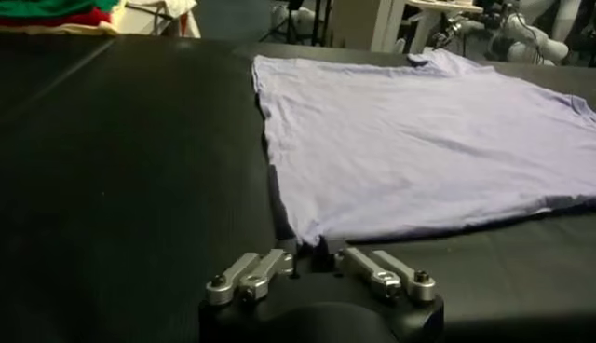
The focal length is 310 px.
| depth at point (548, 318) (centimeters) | 20 |
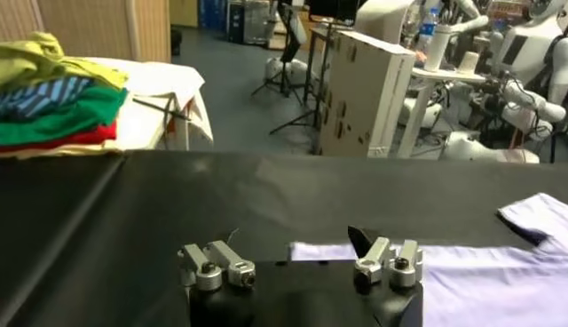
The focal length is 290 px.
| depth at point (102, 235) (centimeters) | 32 |
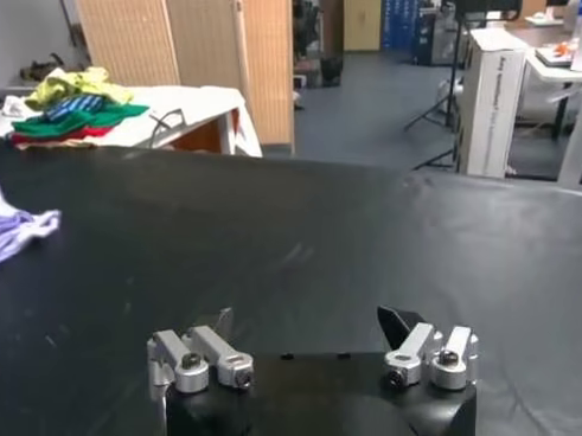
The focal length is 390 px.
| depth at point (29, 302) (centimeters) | 41 |
